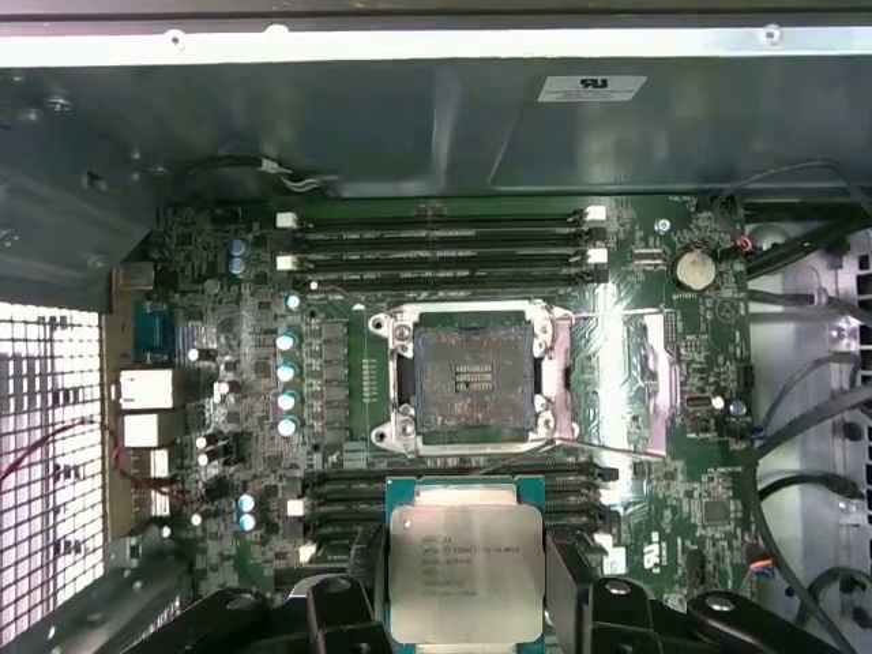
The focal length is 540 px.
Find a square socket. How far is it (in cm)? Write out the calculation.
Location: (470, 375)
Edges: (389, 380), (568, 376)
Size in the image = √((568 - 389)² + (380 - 376)²) = 179 px
Real size ≈ 8.8 cm
Distance = focal length · real size / size in the image = 540 · 8.8 / 179 = 26.5 cm
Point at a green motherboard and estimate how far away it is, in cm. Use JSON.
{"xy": [681, 410], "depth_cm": 27.5}
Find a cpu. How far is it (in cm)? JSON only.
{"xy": [466, 564], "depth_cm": 15.0}
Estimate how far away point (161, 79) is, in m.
0.13
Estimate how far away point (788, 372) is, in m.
0.29
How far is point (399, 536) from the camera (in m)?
0.15
